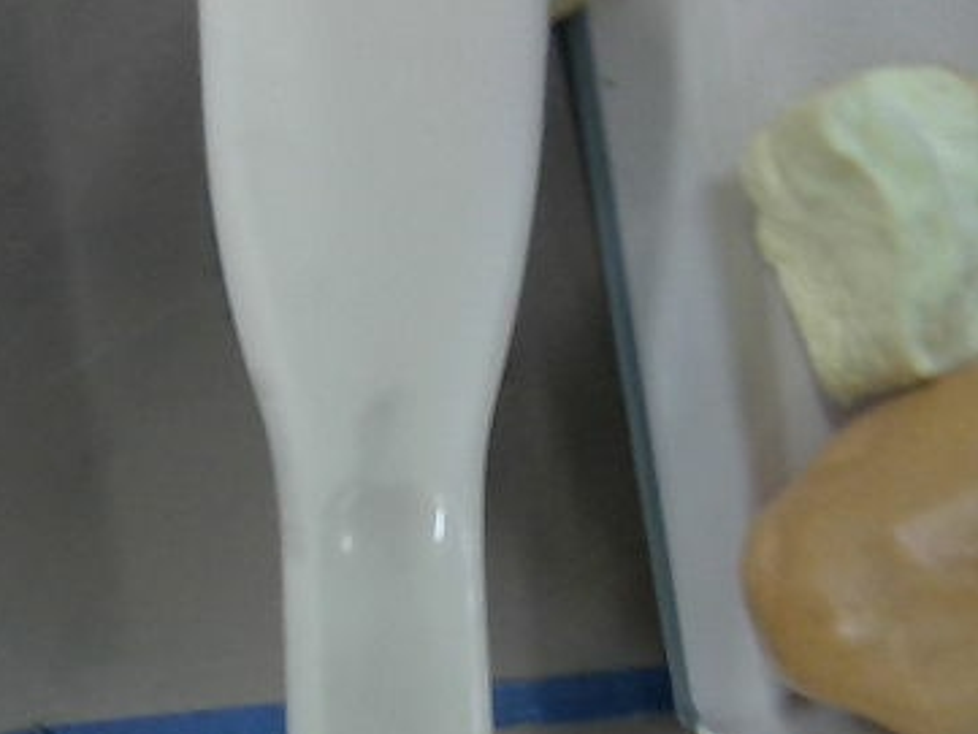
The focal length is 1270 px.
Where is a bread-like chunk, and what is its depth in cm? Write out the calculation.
Position in the image: (898, 185)
Edges: (855, 76), (965, 362)
Size in pixels = √((965 − 855)² + (362 − 76)²) = 306 px
Real size ≈ 5.4 cm
Distance from the camera = focal length × real size ÷ size in pixels = 1270 × 5.4 ÷ 306 = 22.4 cm
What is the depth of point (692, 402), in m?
0.255
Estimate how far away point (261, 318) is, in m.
0.142
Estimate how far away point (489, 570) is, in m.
0.260
